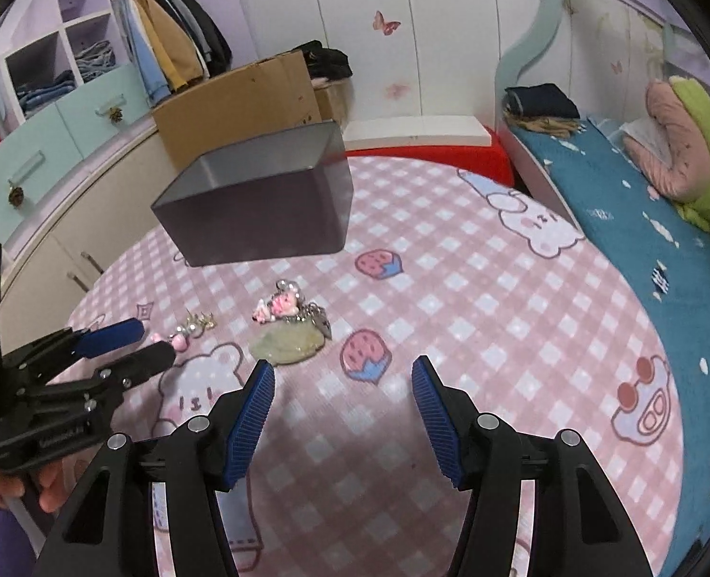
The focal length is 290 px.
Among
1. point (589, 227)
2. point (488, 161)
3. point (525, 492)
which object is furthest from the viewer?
point (488, 161)

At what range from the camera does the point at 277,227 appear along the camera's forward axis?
0.632 ft

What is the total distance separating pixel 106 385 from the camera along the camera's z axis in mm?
101

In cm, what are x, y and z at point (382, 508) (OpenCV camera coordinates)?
(1.3, 9.5, 10.1)

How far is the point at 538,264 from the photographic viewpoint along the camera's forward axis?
17.1cm

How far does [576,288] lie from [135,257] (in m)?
0.416

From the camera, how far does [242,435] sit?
0.250ft

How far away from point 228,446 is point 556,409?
5.66 inches

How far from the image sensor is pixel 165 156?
0.782 meters

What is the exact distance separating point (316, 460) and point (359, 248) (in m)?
0.142

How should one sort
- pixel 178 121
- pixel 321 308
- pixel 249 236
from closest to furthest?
pixel 321 308 < pixel 249 236 < pixel 178 121

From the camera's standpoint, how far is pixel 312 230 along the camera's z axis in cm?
19.4

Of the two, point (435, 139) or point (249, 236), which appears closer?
point (249, 236)

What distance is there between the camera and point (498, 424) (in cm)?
7.1

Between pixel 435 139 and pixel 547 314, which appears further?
pixel 435 139

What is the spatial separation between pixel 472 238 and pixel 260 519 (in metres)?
0.214

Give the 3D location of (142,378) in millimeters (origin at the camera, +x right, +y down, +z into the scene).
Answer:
(-116, 49, 125)

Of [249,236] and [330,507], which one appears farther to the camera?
[249,236]

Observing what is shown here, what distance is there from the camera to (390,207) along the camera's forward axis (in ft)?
0.765

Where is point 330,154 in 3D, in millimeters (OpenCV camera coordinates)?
(-15, -89, 182)

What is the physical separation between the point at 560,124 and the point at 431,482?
1380mm

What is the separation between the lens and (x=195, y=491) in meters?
0.047

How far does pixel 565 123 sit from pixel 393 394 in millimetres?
1380
